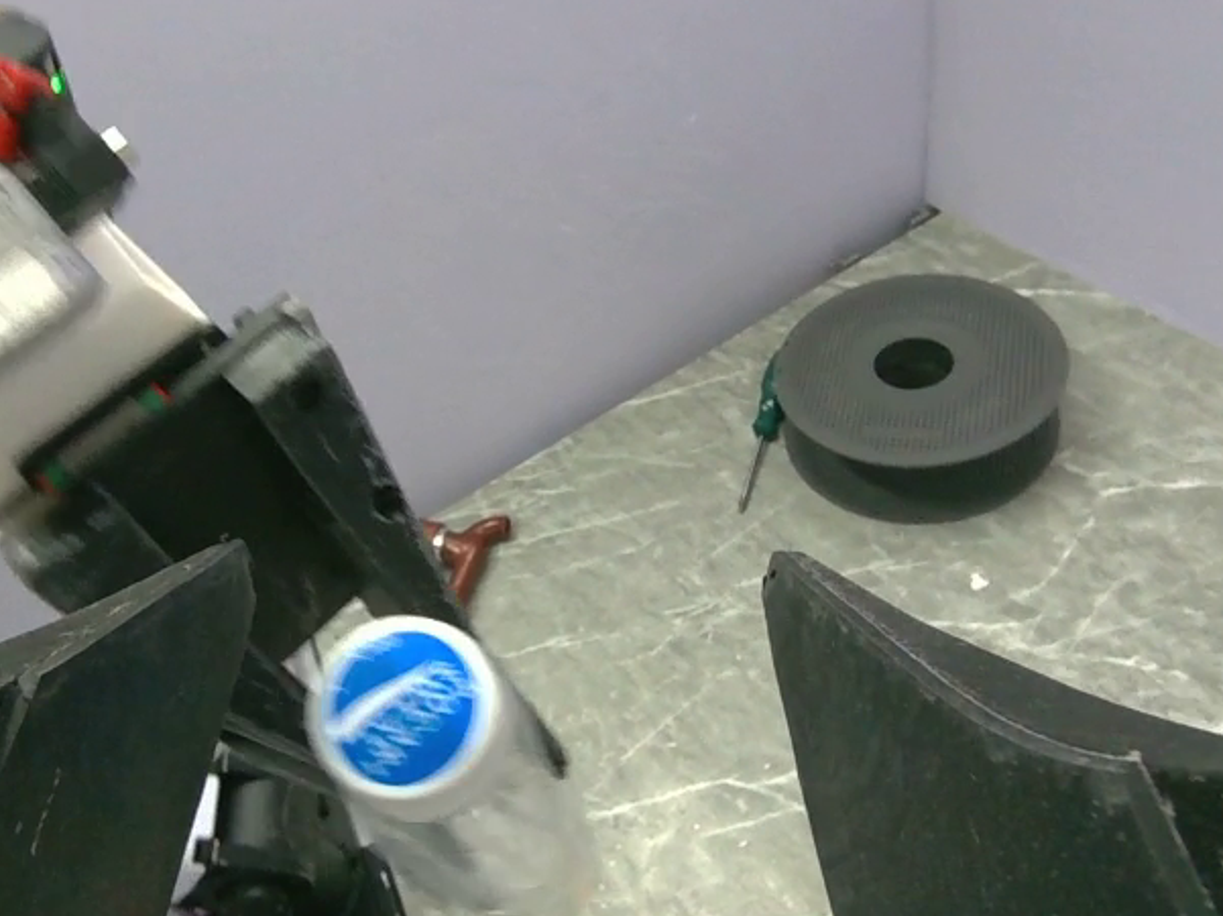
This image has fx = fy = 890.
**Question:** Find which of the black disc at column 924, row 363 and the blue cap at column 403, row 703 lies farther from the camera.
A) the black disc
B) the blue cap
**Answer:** A

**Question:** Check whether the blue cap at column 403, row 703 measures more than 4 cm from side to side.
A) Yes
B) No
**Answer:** B

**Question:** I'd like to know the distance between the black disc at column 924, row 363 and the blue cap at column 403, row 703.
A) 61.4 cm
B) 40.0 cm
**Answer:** A

